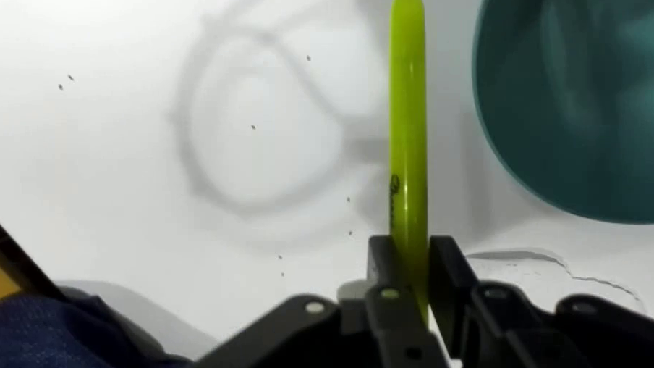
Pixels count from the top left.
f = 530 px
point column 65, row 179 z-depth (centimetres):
35.0
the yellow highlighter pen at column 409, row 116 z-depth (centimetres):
15.3
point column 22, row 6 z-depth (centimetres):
29.5
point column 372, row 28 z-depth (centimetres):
29.1
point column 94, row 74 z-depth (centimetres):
31.3
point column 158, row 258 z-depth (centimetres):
37.8
